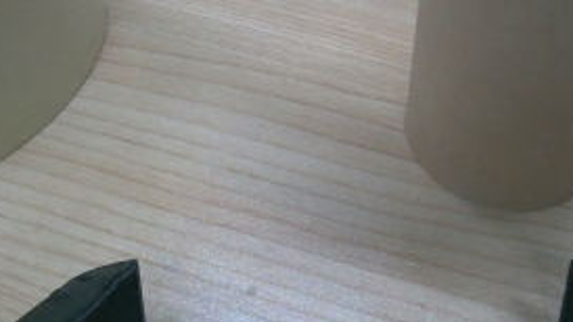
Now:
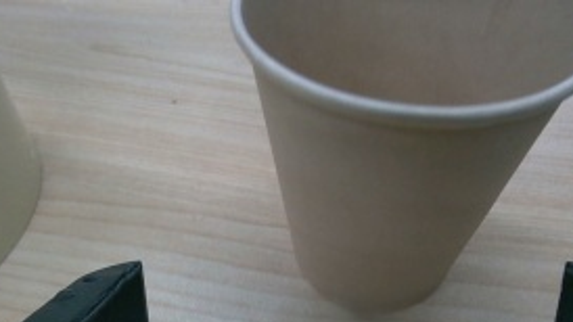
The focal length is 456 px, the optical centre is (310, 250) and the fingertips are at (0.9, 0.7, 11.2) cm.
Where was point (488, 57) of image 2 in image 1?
out of view
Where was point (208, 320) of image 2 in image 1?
[299, 197]
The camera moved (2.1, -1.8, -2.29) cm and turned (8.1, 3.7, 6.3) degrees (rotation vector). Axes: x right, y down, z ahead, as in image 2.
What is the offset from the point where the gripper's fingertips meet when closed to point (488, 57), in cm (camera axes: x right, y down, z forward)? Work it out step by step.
In image 1: out of view, so can't triangulate
Estimated depth ≈ 12.2 cm
Right of the camera = (x − centre x) × depth / focal length = (488 − 310) × 12.2 / 456 = 4.8 cm
Down from the camera = (y − centre y) × depth / focal length = (57 − 250) × 12.2 / 456 = -5.2 cm
Offset = (right, down, depth) − fingertips = (4.8, -5.2, 12.2) − (0.9, 0.7, 11.2) = (3.9, -5.9, 1.0) cm
Is that point where the fingertips would close? no
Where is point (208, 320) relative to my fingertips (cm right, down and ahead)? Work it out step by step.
In image 1: (299, 197)
Lens distortion: small
With the camera's turn undone = (299, 197) rotated by (-8.1, -3.7, -6.3) degrees = (267, 265)
Disparity in x = 267 − 208 = 59 px
Pixels from centre = 267 − 310 = -43 px
Depth = (focal length × move right − pixels from centre × move ahead) / disparity = (456 × 2.1 − (-43) × (-2.29)) / 59 = (957.6 − 98.47) / 59 = 859.13 / 59 = 14.6 cm
Right of the camera = (x − centre x) × depth / focal length = (208 − 310) × 14.6 / 456 = -3.3 cm
Down from the camera = (y − centre y) × depth / focal length = (320 − 250) × 14.6 / 456 = 2.2 cm
Offset = (right, down, depth) − fingertips = (-3.3, 2.2, 14.6) − (0.9, 0.7, 11.2) = (-4.2, 1.5, 3.4) cm
Is that point where the fingertips would close? no
